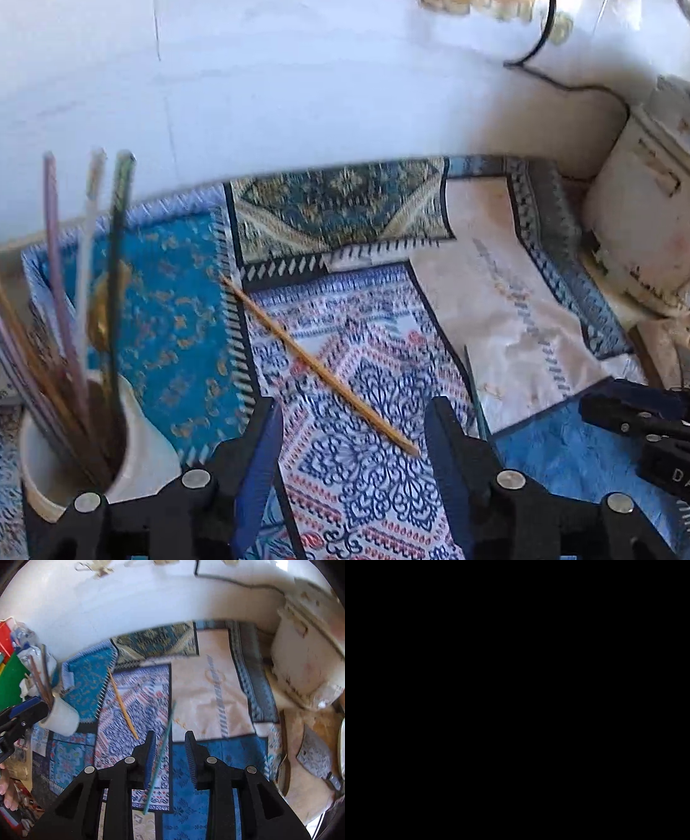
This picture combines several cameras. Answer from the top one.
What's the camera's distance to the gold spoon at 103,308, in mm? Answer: approximately 167 millimetres
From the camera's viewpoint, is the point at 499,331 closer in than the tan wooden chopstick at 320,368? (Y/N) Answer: N
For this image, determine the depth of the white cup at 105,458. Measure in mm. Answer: approximately 181 millimetres
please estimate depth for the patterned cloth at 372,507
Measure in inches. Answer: approximately 9.3 inches
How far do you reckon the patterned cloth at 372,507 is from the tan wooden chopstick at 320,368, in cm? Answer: approximately 11.7 centimetres
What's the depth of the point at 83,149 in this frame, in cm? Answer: approximately 27.7 centimetres
